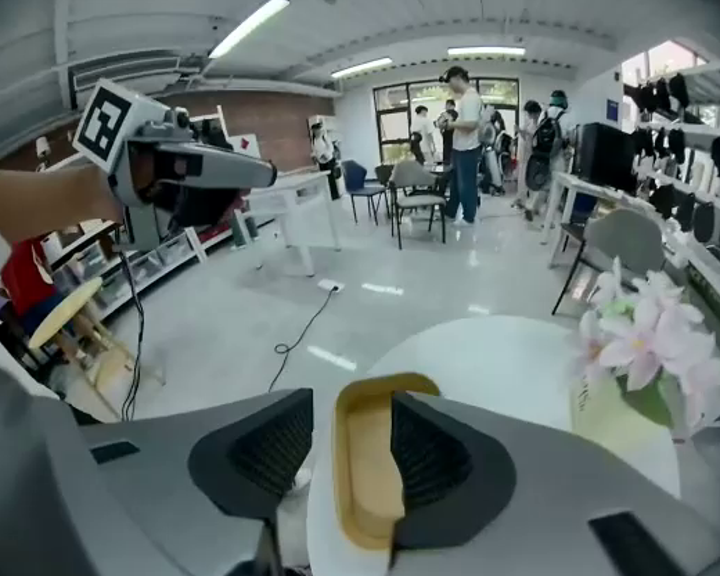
Question: What's the additional depth of the spot at 504,193 compared with the spot at 428,356? (in m) Format: JSON
Answer: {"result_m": 3.10}

Question: What's the additional depth of the spot at 360,117 compared with the spot at 308,313? (in m) Format: JSON
Answer: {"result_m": 2.97}

Question: Along the viewing direction, how far away is the spot at 327,255? (in m) Format: JSON
Answer: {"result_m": 2.07}

Question: distance camera the spot at 230,262
(in m) Format: JSON
Answer: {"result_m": 2.33}

